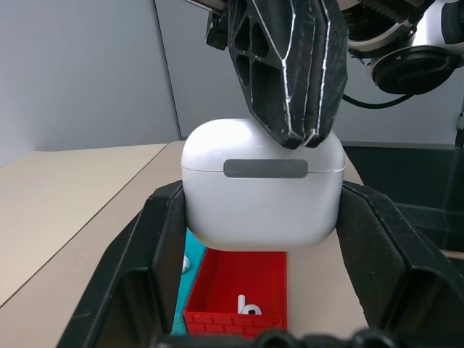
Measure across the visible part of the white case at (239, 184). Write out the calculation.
Actual span: about 4.8 cm
Edge pixels: (183, 184), (341, 184)
Span in pixels = 341 - 183 = 158 px
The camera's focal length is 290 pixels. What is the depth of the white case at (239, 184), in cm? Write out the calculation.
Depth = focal length * actual span / span in pixels = 290 * 4.8 / 158 = 8.8 cm
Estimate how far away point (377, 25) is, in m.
0.225
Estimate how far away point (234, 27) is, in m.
0.088
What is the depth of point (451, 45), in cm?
23.8
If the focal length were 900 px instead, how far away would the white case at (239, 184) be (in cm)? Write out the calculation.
Depth = focal length * actual span / span in pixels = 900 * 4.8 / 158 = 27.3 cm
